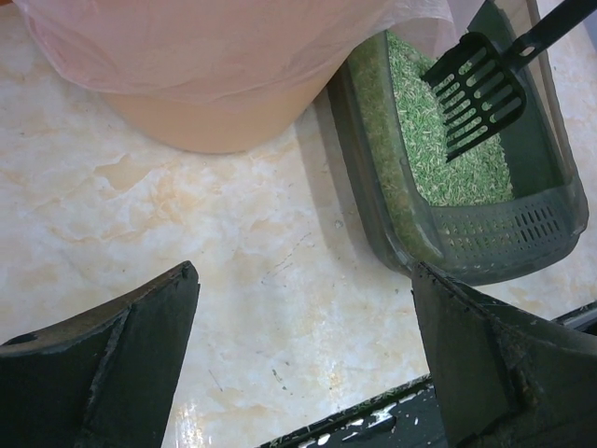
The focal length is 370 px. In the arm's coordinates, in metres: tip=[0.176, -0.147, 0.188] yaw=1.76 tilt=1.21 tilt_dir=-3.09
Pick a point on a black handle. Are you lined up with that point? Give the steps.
Black handle: pixel (523, 44)
Where the gripper would land, going straight down: (236, 308)
Error right in the image: about 0.213 m
Error up in the image: about 0.218 m
Image right, in the arm's axes = (cos(yaw), sin(yaw)) = (cos(1.76), sin(1.76)) = (-0.188, 0.982)
Image up, in the arm's axes = (-sin(yaw), cos(yaw)) = (-0.982, -0.188)
Move = error right * image right + error up * image up = 0.213 * (-0.188, 0.982) + 0.218 * (-0.982, -0.188) = (-0.254, 0.168) m
Goal = tip + move = (0.176, -0.147) + (-0.254, 0.168) = (-0.078, 0.021) m
Length of the move = sqrt((-0.254)^2 + 0.168^2) = 0.305 m
Lined up (within 0.02 m)? 0.305 >= 0.02, so no
